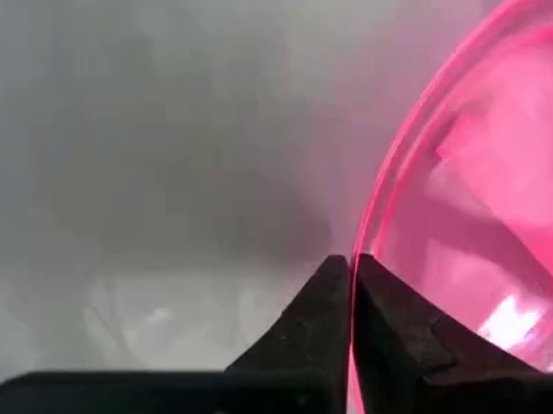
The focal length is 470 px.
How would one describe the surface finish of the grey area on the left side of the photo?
It appears smooth and somewhat glossy, with soft, blurry reflections.

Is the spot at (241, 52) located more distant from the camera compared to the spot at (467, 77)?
no

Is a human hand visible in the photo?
No, none is visible.

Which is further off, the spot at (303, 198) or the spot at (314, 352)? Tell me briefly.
I'd go with the spot at (303, 198).

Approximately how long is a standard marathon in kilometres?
A standard marathon is approximately 42.2 kilometres long.

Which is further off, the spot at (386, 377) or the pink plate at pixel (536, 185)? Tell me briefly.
The pink plate at pixel (536, 185) is more distant.

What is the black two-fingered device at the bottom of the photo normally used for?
It is normally used for gripping and holding objects.

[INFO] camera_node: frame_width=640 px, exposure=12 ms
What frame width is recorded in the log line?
The recorded frame width is 640 px.

